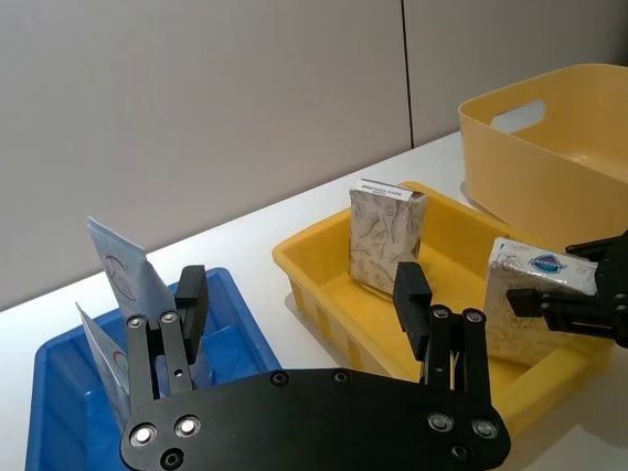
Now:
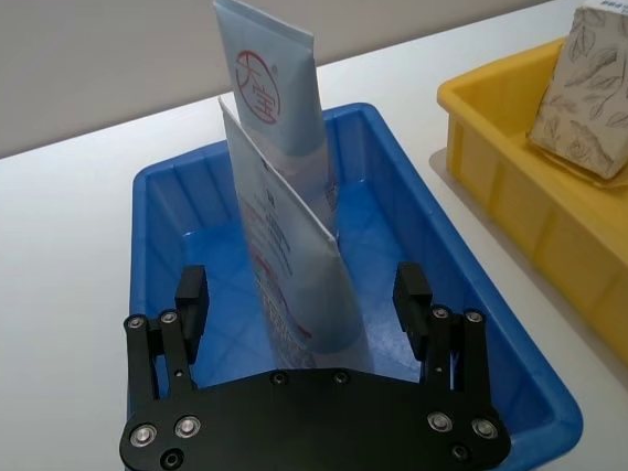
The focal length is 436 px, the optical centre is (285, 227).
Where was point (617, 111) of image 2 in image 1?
[391, 253]
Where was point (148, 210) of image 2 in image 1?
[47, 378]
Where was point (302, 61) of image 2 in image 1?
[142, 263]
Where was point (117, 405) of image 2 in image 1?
out of view
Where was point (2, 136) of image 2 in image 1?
out of view
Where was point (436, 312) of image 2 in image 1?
on the gripper
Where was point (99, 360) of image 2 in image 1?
out of view
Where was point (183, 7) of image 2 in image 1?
[81, 204]
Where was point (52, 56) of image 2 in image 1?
out of view
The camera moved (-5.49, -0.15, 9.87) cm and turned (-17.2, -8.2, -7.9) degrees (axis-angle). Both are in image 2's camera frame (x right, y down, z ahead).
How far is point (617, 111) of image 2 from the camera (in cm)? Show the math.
Match in image 1: (391, 253)
Lens distortion: small
Without the rotation = (391, 253) rotated by (17.2, 8.2, 7.9) degrees = (468, 139)
Shift in x = 468 − 617 = -149 px
Pixels from centre = 468 − 285 = 183 px
Depth = (focal length × move right − pixels from centre × move ahead) ÷ shift = (436 × (-5.49) − 183 × 9.87) ÷ (-149) = (-2393.64 − 1806.21) ÷ (-149) = -4199.85 ÷ (-149) = 28.2 cm
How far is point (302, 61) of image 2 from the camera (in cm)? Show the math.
Match in image 1: (142, 263)
Lens distortion: small
Without the rotation = (142, 263) rotated by (17.2, 8.2, 7.9) degrees = (211, 116)
Shift in x = 211 − 302 = -91 px
Pixels from centre = 211 − 285 = -74 px
Depth = (focal length × move right − pixels from centre × move ahead) ÷ shift = (436 × (-5.49) − (-74) × 9.87) ÷ (-91) = (-2393.64 − (-730.38)) ÷ (-91) = -1663.26 ÷ (-91) = 18.3 cm
